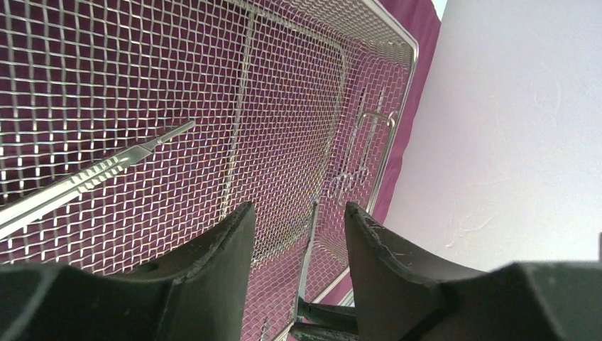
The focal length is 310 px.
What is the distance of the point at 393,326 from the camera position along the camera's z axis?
6.9cm

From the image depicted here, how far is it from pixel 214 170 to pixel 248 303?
6.72 inches

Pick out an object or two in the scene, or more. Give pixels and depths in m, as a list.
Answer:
- ribbed flat instrument (91, 179): 0.138 m

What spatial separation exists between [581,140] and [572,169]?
0.190 feet

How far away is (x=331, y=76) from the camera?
0.977ft

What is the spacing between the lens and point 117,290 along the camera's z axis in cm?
4.3

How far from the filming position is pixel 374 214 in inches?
26.64

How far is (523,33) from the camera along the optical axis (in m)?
0.602

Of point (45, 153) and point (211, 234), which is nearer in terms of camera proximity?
point (211, 234)

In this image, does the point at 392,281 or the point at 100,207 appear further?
the point at 100,207

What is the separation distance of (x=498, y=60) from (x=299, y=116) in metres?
0.573

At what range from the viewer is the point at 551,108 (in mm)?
597

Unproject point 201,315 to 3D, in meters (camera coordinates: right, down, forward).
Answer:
(-0.023, 0.033, 0.069)

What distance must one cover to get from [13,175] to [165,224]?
0.265ft

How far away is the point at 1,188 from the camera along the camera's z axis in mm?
115

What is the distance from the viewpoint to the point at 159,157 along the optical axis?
0.551ft

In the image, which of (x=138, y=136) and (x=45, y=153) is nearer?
(x=45, y=153)

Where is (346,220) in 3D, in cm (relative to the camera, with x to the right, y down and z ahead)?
(1.9, 2.1, 13.4)
